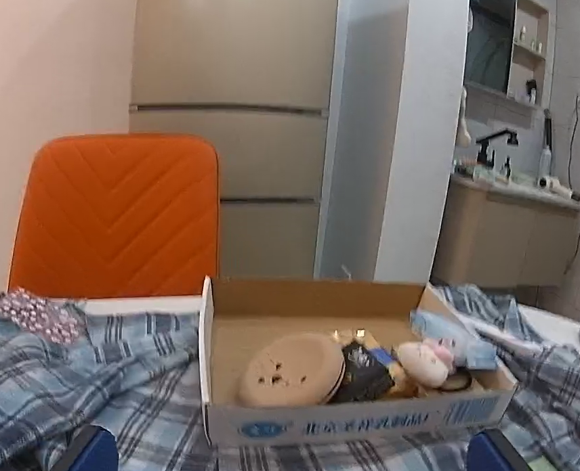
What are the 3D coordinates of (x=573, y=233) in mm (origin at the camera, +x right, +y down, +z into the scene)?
(1311, -70, 1619)

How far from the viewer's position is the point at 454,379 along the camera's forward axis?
299 mm

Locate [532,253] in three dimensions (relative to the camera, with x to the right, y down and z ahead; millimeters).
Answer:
(1035, 38, 1568)

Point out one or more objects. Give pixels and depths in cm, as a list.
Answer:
- tall fridge [237,61]: 98.9 cm
- orange chair [118,210]: 61.7 cm
- box [359,420]: 25.6 cm

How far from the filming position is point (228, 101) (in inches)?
39.85

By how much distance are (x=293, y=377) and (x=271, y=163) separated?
863 millimetres

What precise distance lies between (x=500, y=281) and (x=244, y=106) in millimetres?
1226

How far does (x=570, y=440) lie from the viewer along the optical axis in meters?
0.26

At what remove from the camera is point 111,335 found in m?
0.36

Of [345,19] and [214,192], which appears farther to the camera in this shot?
[345,19]

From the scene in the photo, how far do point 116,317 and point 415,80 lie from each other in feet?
3.81

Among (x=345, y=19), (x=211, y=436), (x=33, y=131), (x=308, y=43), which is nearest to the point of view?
(x=211, y=436)

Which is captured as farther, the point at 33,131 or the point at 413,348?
the point at 33,131

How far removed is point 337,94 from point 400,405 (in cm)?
153.9

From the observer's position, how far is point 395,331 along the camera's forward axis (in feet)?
1.37

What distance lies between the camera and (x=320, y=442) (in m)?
0.26

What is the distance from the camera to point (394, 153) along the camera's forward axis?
4.177 feet

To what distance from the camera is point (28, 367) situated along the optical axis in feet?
0.83
